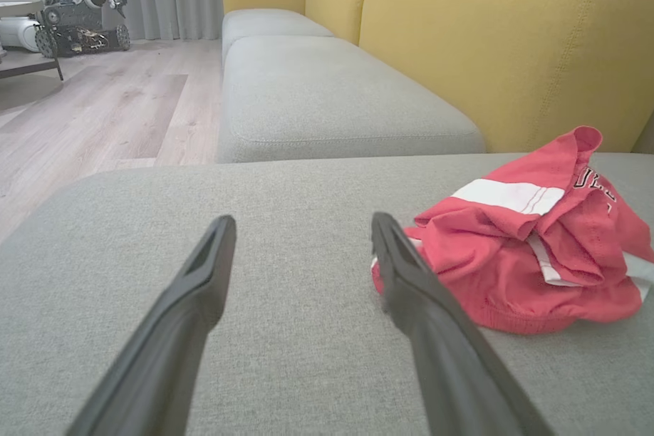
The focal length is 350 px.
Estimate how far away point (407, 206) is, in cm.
38.9
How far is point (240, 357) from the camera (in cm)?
24.1
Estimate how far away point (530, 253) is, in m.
0.270
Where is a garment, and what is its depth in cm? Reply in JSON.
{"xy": [528, 257], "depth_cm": 26.7}
